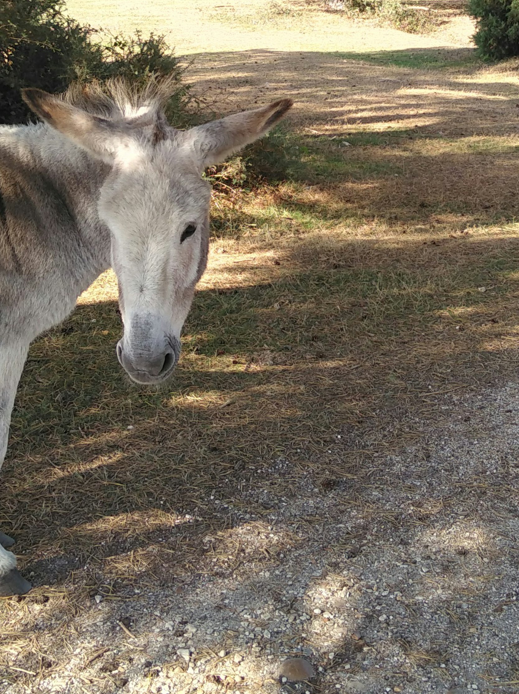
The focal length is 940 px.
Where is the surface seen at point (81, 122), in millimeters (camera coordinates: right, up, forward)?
(-679, 857, 3559)

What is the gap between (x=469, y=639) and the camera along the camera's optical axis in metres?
3.73

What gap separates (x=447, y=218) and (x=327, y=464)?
4769 mm

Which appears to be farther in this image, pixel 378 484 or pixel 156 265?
pixel 378 484

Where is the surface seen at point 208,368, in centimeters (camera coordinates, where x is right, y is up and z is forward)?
(-31, -12, 615)

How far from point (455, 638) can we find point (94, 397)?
278cm

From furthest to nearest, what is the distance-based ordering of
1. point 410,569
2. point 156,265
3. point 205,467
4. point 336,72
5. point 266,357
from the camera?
point 336,72, point 266,357, point 205,467, point 410,569, point 156,265

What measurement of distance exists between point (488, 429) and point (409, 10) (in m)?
22.8

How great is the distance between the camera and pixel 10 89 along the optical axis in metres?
8.26

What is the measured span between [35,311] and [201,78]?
12.2 metres

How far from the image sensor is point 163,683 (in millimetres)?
3600

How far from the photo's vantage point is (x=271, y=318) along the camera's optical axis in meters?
6.88

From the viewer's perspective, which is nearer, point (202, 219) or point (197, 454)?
point (202, 219)

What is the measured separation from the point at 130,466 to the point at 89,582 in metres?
0.92

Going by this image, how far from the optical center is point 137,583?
4146mm

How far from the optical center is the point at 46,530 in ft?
14.8

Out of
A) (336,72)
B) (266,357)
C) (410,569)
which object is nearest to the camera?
(410,569)

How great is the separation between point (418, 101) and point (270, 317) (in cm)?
888

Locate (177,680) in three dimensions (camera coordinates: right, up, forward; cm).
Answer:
(-27, -115, 361)

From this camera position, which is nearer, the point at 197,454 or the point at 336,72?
the point at 197,454

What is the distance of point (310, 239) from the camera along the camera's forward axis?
28.1 ft

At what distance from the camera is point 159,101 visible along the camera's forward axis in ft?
12.9

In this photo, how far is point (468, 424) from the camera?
17.6 feet
